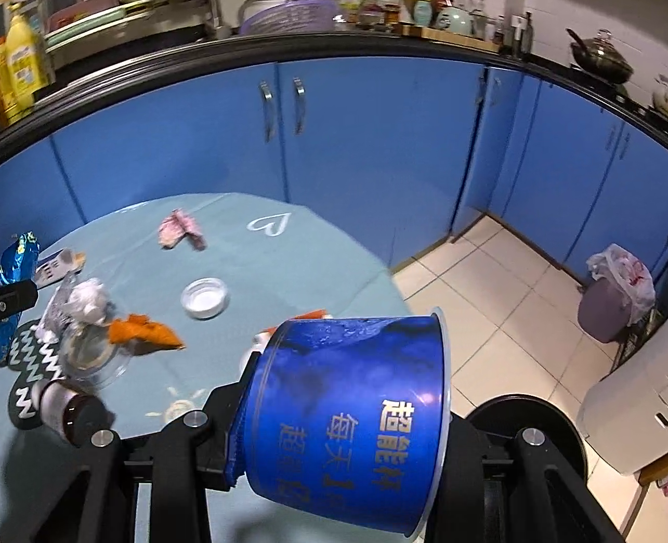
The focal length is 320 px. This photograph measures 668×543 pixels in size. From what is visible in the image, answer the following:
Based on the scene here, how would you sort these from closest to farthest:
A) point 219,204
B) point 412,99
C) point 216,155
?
point 219,204, point 216,155, point 412,99

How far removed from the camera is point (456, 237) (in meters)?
1.327

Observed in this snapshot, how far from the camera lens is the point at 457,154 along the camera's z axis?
0.967 meters

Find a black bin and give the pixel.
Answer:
(525, 423)

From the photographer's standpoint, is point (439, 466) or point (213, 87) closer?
point (439, 466)

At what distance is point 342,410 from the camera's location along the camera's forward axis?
0.242ft

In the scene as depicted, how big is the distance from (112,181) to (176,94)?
16.4cm

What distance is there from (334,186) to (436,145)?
0.387 metres

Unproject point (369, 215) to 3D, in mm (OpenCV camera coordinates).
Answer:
(96, -152, 855)

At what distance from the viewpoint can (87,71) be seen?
0.547 m

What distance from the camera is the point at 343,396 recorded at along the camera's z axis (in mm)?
76

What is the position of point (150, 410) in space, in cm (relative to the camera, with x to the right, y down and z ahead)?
(-13.6, 10.4, 19.4)

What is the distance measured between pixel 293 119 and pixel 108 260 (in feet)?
1.307

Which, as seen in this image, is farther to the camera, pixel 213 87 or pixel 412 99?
pixel 412 99

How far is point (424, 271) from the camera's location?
117.6 centimetres

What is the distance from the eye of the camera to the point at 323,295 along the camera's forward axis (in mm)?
284

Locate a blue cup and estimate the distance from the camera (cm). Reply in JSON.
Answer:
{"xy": [350, 417], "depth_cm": 7.3}

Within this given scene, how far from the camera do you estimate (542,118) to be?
38.60 inches

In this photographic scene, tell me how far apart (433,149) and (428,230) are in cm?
34.7
